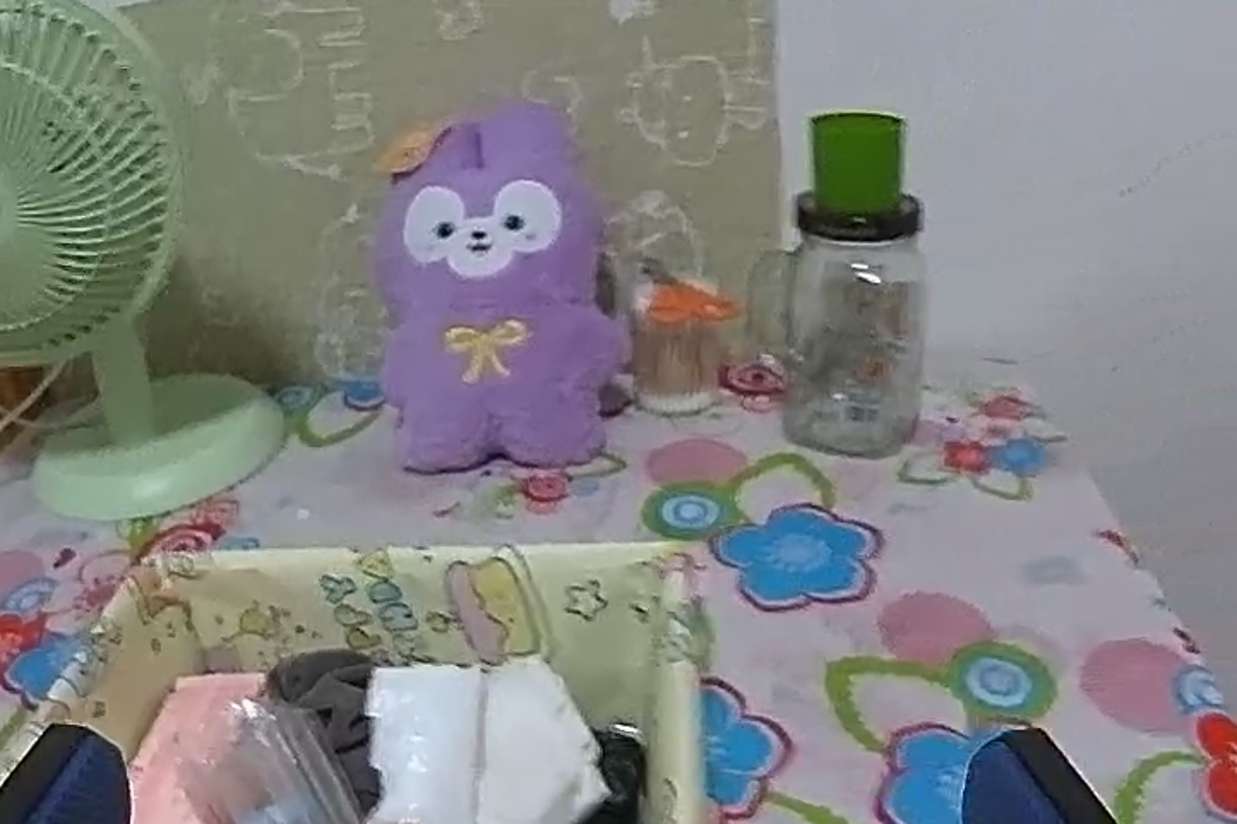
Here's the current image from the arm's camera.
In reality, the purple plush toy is 12 cm wide.
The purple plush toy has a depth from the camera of 58 cm.
